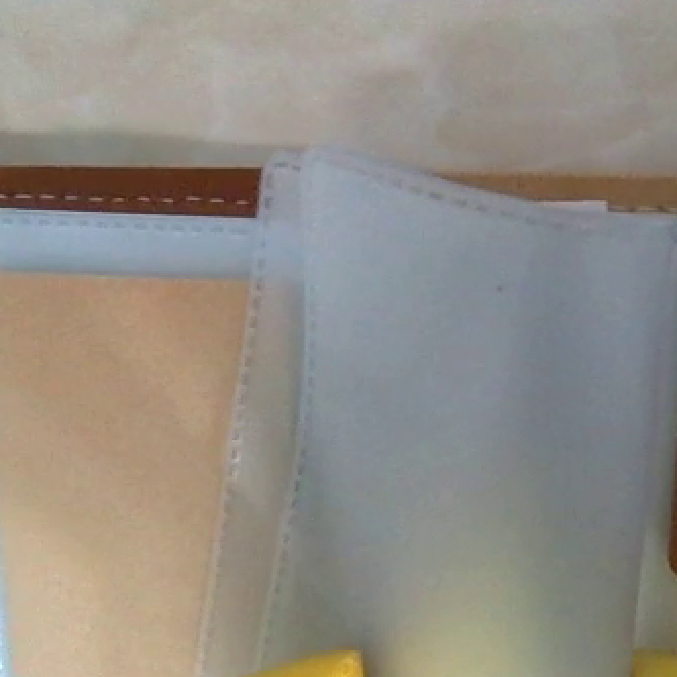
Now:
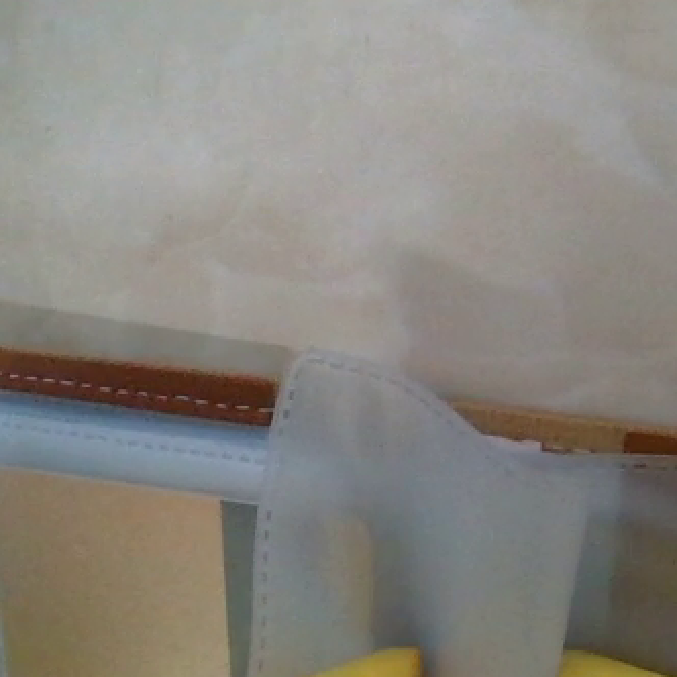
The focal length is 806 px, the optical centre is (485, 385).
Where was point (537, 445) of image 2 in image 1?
[594, 197]
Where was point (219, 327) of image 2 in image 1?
[217, 115]
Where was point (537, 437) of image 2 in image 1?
[593, 189]
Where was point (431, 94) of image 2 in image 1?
out of view
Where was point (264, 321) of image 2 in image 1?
[272, 102]
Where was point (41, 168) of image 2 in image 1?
out of view
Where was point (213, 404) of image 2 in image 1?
[220, 194]
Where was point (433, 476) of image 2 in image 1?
[497, 220]
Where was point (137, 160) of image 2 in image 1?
out of view
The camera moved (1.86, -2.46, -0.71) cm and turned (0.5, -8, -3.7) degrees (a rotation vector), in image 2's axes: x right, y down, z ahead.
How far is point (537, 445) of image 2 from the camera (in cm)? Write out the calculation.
Same point in image 1: (594, 197)
Lens distortion: small
Without the rotation = (594, 197) rotated by (-0.5, 8, 3.7) degrees = (723, 210)
Parallax in y = 210 - 445 = -235 px
Pixels from centre = 210 - 385 = -175 px
Depth = (focal length · move down - pixels from centre · move ahead) / parallax = (806 · (-2.46) - (-175) · (-0.71)) / (-235) = (-1982.76 - 124.25) / (-235) = -2107.01 / (-235) = 9.0 cm
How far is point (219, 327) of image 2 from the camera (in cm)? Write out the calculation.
Same point in image 1: (217, 115)
Lens distortion: small
Without the rotation = (217, 115) rotated by (-0.5, 8, 3.7) degrees = (355, 119)
Parallax in y = 119 - 327 = -208 px
Pixels from centre = 119 - 385 = -266 px
Depth = (focal length · move down - pixels from centre · move ahead) / parallax = (806 · (-2.46) - (-266) · (-0.71)) / (-208) = (-1982.76 - 188.86) / (-208) = -2171.62 / (-208) = 10.4 cm
